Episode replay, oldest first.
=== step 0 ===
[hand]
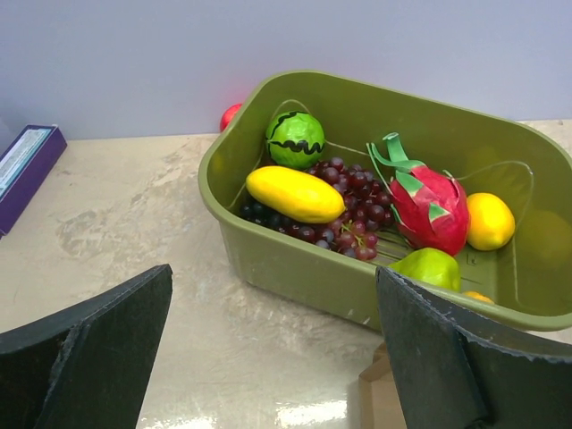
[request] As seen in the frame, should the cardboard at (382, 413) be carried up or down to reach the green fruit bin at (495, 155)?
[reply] up
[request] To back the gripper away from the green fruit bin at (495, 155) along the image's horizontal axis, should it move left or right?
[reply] left
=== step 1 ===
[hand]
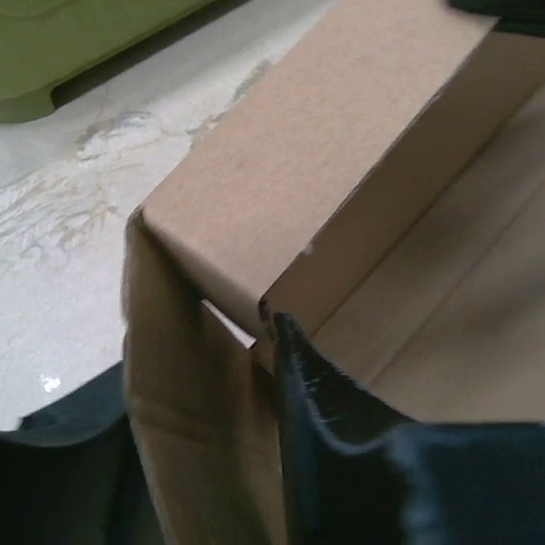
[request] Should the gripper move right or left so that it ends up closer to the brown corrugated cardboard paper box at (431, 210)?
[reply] right
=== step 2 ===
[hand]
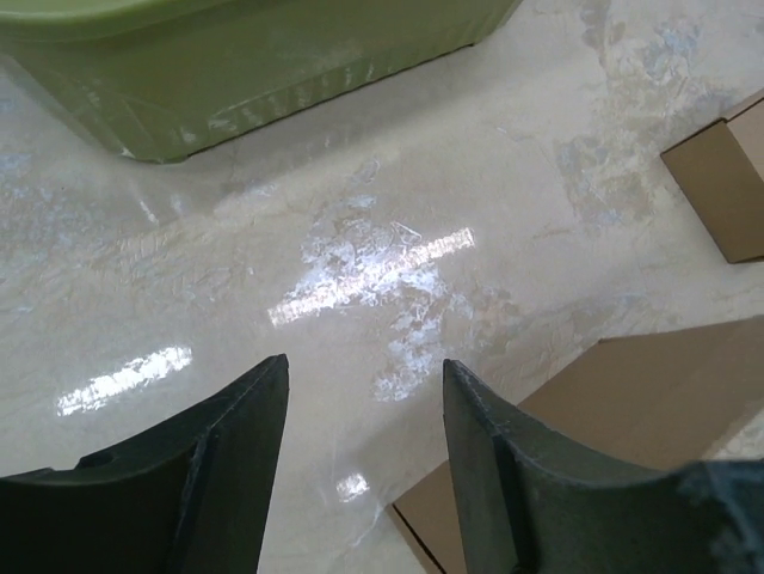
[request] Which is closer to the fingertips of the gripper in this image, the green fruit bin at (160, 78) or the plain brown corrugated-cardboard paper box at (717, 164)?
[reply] green fruit bin
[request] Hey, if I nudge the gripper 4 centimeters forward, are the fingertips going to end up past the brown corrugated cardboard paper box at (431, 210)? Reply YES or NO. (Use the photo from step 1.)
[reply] NO
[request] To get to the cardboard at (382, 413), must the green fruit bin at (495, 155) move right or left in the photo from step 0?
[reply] left
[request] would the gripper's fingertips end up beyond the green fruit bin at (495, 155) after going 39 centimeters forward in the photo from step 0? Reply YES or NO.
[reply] YES
